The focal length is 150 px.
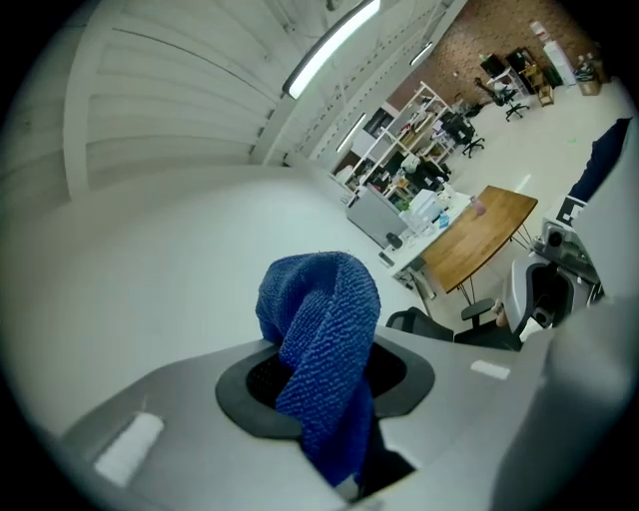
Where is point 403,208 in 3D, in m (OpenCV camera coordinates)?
(0.858, -0.457, 1.444)

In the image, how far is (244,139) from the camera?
49.00 inches

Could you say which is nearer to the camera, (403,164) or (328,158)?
(403,164)

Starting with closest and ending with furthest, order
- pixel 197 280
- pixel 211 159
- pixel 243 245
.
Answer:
pixel 197 280, pixel 243 245, pixel 211 159

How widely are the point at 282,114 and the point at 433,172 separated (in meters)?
2.771

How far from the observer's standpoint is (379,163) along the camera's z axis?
371.1cm

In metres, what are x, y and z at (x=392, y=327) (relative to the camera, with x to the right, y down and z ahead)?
(0.379, 0.414, 0.717)

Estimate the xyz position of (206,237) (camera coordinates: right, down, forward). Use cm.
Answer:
(-52.9, -6.5, 58.4)

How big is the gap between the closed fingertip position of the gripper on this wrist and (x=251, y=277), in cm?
59.7

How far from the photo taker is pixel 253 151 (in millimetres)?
1494

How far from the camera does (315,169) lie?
2467 millimetres

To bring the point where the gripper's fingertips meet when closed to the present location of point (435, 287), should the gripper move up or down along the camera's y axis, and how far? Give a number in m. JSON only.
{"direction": "down", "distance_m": 0.446}

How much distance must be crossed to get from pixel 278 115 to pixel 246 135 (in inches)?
16.23

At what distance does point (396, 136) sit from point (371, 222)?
3.347m

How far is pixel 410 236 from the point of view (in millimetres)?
1704

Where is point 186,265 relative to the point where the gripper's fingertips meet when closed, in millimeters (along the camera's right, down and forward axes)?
(-521, 2, 341)

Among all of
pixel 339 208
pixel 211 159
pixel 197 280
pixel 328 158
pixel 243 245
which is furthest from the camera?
pixel 328 158

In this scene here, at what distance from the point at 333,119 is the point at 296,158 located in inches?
44.39

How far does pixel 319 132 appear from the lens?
2.500 m

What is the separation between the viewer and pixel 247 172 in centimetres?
125.4

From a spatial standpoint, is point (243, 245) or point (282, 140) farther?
point (282, 140)

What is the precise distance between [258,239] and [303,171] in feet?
6.953

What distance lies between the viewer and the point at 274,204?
114.2cm

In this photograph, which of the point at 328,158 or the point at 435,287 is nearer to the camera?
the point at 435,287

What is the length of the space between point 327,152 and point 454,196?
12.559 feet

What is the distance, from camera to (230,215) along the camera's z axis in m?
0.764

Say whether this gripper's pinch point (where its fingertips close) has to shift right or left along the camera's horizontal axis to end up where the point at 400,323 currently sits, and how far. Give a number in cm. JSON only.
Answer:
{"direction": "right", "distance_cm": 42.6}
